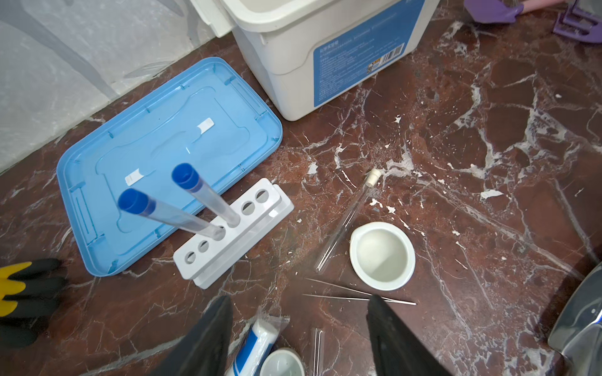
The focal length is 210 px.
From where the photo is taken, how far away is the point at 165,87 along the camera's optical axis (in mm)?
400

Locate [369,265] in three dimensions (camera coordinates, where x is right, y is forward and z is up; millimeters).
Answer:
(86, 261, -91)

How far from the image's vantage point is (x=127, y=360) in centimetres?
25.9

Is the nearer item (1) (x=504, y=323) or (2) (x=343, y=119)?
(1) (x=504, y=323)

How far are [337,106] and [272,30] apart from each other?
7.19 inches

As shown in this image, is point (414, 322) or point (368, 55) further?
point (368, 55)

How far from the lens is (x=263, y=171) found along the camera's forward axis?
1.091 feet

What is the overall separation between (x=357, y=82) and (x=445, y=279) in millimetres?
298

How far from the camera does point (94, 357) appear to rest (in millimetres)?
264

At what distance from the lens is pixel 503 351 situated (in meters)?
0.226

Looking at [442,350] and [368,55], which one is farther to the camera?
[368,55]

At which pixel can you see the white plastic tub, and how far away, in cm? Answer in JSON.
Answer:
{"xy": [286, 81], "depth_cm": 27.0}

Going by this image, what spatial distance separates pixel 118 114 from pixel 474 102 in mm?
611

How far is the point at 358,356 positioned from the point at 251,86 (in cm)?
41.7

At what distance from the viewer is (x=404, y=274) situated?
229 millimetres

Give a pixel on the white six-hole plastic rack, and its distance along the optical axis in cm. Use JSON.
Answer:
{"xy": [234, 242], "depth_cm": 25.4}

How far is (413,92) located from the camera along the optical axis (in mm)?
355

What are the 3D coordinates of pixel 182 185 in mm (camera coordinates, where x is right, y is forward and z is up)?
(-84, 152, 1)

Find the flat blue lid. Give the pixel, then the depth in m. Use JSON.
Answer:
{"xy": [163, 146], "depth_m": 0.362}

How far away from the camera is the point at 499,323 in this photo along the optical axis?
23.5 cm
